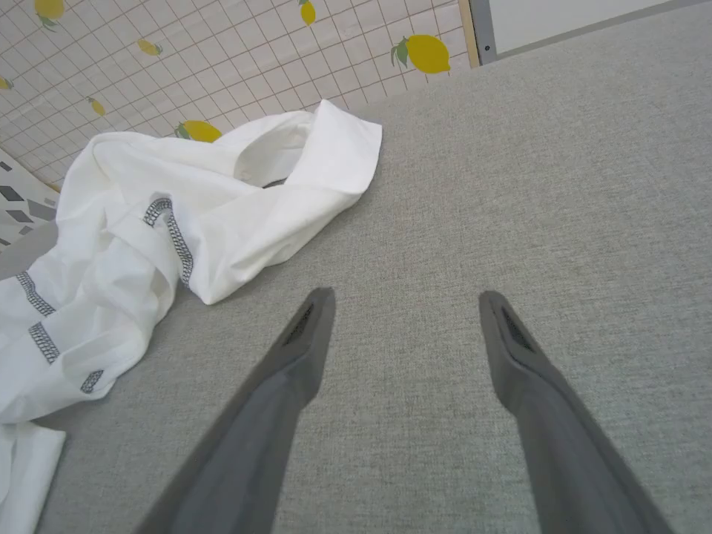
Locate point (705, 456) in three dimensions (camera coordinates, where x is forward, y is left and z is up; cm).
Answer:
(11.4, -12.5, -6.8)

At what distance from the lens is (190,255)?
26.1cm

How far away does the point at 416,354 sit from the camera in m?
0.182

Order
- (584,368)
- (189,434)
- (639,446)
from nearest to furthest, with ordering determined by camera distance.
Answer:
1. (639,446)
2. (584,368)
3. (189,434)

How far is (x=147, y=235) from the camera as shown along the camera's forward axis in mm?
261

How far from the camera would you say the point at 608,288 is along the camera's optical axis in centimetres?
16.1

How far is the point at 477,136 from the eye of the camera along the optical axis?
0.861 feet

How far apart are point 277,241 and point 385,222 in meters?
0.072

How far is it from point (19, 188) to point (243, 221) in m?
1.359

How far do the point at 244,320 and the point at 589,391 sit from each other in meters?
0.199

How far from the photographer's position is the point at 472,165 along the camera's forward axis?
0.245 metres

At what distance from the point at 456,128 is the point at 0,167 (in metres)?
1.414

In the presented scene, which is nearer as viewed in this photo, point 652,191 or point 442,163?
point 652,191

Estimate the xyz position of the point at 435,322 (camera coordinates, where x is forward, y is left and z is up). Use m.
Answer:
(0.188, -0.042, -0.029)

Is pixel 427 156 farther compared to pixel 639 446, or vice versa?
pixel 427 156

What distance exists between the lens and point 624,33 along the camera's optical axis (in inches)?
10.37

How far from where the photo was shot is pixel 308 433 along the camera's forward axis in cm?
18.1

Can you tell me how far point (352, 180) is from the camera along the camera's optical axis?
0.837 ft

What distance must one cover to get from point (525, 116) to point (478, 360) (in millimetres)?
190

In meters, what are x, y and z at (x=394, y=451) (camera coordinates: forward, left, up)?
(0.159, -0.017, -0.082)

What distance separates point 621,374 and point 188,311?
0.266 m

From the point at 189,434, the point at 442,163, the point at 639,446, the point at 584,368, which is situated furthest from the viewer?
the point at 442,163
